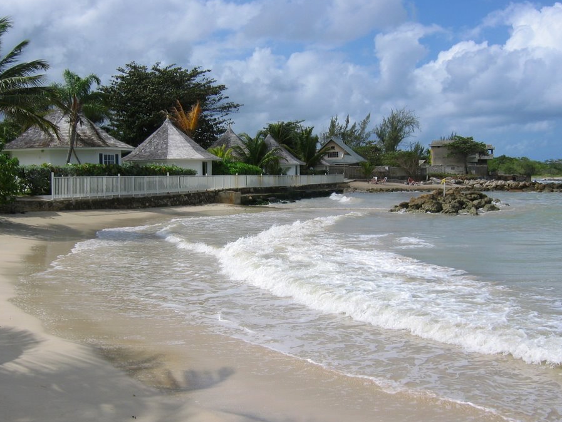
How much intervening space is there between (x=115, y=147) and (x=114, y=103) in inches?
773

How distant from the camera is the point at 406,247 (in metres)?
15.8

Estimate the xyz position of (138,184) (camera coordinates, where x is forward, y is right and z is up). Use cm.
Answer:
(2779, -679, 126)

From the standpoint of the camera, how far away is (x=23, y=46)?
21.8 meters

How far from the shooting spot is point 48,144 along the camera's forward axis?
32.3 metres

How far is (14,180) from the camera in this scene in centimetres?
1799

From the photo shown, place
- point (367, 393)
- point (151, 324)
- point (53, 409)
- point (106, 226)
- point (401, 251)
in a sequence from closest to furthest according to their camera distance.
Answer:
point (53, 409), point (367, 393), point (151, 324), point (401, 251), point (106, 226)

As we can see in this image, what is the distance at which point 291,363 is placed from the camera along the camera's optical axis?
612 centimetres

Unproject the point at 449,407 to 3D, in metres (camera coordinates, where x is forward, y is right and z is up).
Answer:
(4.96, 1.44, -1.68)

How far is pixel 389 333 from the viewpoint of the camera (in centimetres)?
739

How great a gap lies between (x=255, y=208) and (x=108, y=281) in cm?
2274

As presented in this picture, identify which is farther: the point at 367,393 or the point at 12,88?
the point at 12,88

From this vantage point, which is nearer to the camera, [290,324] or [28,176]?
[290,324]

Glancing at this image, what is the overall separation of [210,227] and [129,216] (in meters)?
4.46

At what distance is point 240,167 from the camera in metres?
41.3

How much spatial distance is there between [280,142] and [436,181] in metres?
27.3

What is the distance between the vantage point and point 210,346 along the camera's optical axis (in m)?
6.70

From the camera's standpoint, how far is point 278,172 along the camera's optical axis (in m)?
47.6

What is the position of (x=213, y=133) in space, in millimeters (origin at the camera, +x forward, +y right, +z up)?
(57595, -6635, 7690)

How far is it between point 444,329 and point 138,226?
16038 mm

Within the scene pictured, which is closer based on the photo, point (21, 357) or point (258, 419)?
point (258, 419)

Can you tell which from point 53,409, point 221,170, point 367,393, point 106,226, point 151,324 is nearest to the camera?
point 53,409

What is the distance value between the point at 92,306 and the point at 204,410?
4506 millimetres
